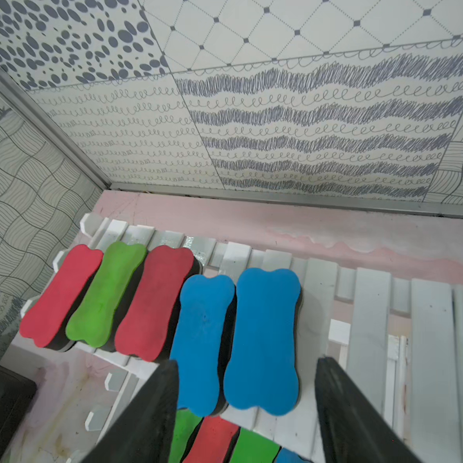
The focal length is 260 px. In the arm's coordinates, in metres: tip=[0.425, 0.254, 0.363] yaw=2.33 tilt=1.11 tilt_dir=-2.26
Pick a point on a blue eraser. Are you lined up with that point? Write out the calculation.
Blue eraser: pixel (262, 382)
Spot straight below the gripper: (267, 389)
Error right in the image ~ -0.003 m
Error up in the image ~ 0.003 m
Image right, in the arm's axes = (cos(yaw), sin(yaw)) = (cos(2.33), sin(2.33)) = (-0.688, 0.725)
Image up, in the arm's axes = (-sin(yaw), cos(yaw)) = (-0.725, -0.688)
Move = error right * image right + error up * image up = -0.003 * (-0.688, 0.725) + 0.003 * (-0.725, -0.688) = (0.000, -0.004) m
Target = tip + move = (0.425, 0.254) + (0.000, -0.004) = (0.425, 0.250) m
Length of the move = sqrt(0.000**2 + (-0.004)**2) = 0.004 m
Lined up (within 0.02 m)? 0.004 < 0.02, so yes
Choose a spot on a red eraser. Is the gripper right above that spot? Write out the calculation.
Red eraser: pixel (42, 323)
Spot straight below the gripper: (267, 389)
Error right in the image ~ -0.159 m
Error up in the image ~ 0.039 m
Image right, in the arm's axes = (cos(yaw), sin(yaw)) = (cos(2.33), sin(2.33)) = (-0.688, 0.725)
Image up, in the arm's axes = (-sin(yaw), cos(yaw)) = (-0.725, -0.688)
Move = error right * image right + error up * image up = -0.159 * (-0.688, 0.725) + 0.039 * (-0.725, -0.688) = (0.081, -0.142) m
Target = tip + move = (0.425, 0.254) + (0.081, -0.142) = (0.506, 0.112) m
Length of the move = sqrt(0.081**2 + (-0.142)**2) = 0.163 m
Lined up (within 0.02 m)? 0.163 >= 0.02, so no
